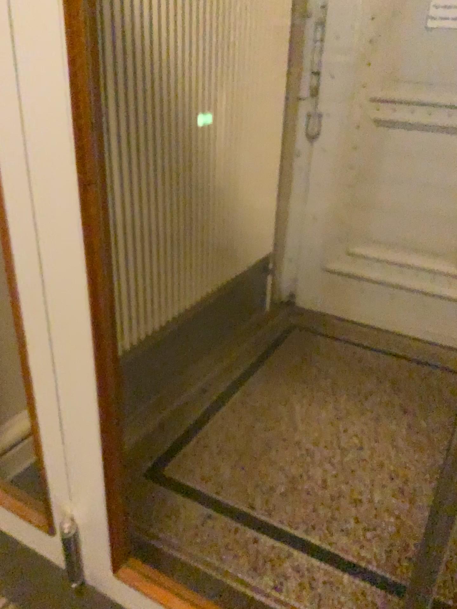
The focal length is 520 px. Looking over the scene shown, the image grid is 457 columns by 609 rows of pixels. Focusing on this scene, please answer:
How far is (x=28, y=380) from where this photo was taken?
40.2 inches

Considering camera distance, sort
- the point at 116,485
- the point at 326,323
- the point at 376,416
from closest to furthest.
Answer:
1. the point at 116,485
2. the point at 376,416
3. the point at 326,323

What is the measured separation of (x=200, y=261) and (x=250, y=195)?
0.52 metres

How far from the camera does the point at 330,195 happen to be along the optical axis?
9.74 feet

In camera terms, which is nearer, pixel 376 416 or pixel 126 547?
pixel 126 547

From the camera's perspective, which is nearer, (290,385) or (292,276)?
(290,385)

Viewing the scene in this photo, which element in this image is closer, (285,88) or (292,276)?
(285,88)

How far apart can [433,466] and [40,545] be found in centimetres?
149

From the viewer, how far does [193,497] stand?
5.99 feet

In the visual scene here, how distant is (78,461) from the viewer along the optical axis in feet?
3.38

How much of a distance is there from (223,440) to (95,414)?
4.19 feet

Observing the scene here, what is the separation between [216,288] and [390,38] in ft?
4.94

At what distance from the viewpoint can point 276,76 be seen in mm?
2525

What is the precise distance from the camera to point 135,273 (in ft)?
6.06

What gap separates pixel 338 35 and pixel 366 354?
1.67 m

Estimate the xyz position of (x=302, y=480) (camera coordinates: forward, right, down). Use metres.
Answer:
(1.93, 0.28, 0.68)

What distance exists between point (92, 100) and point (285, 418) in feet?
5.90

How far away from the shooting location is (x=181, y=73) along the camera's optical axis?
6.02 ft

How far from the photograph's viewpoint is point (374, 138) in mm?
2754

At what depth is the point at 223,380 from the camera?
2.51 meters

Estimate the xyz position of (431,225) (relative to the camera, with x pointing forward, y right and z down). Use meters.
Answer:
(2.76, 1.09, -0.38)

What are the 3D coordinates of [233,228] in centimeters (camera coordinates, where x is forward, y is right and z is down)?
(252, 3, -34)

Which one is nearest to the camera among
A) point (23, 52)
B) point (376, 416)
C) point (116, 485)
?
point (23, 52)
